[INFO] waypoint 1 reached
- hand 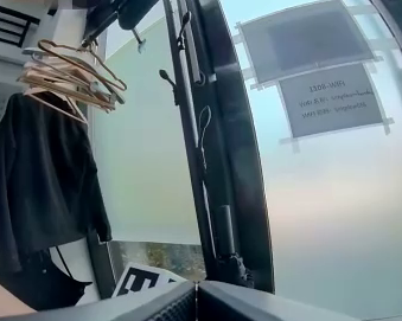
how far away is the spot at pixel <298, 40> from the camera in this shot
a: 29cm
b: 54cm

b

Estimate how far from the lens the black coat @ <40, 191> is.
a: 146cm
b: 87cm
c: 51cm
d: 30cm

c

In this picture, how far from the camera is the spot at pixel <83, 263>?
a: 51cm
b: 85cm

b

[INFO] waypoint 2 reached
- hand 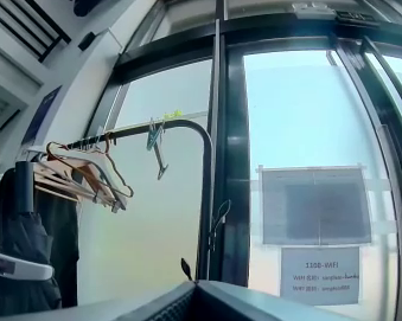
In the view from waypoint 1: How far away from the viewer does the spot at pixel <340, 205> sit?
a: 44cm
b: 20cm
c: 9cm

a

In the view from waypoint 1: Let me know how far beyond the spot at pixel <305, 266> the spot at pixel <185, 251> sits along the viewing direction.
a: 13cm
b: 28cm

b

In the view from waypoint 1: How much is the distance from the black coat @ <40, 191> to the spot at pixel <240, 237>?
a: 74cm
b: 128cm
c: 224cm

a

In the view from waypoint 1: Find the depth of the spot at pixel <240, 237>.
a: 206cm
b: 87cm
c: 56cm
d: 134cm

c

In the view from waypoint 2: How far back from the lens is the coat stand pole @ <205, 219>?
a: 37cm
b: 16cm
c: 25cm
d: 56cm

a

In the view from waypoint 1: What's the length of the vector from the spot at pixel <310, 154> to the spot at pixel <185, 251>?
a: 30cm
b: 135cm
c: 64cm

c

